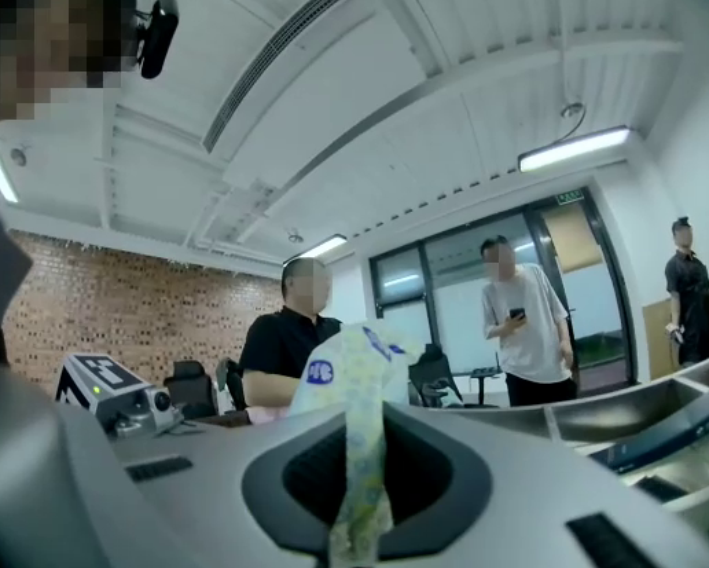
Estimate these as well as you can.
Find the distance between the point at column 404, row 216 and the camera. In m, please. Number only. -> 2.855
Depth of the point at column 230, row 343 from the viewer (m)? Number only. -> 2.715
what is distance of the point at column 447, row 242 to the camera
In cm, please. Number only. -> 280.5
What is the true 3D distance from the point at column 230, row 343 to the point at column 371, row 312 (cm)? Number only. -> 215.4
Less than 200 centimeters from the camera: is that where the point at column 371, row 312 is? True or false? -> False.
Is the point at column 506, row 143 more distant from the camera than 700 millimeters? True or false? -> True.
